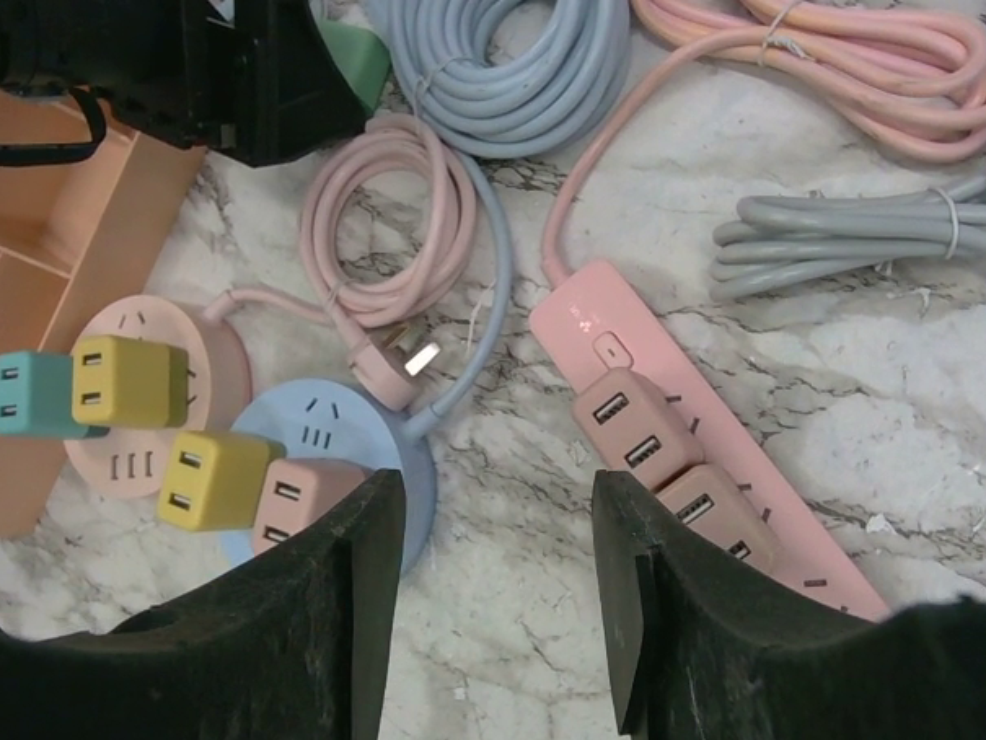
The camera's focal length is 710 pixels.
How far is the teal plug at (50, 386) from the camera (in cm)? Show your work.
Actual span ≈ 4.0 cm
Opposite edges: (50, 354), (50, 437)
Span in the image = 437 - 354 = 83 px
Distance = focal length × actual span / span in the image = 710 × 4.0 / 83 = 34.2 cm
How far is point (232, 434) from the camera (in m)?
0.308
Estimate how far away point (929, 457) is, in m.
0.267
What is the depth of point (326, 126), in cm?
32.0
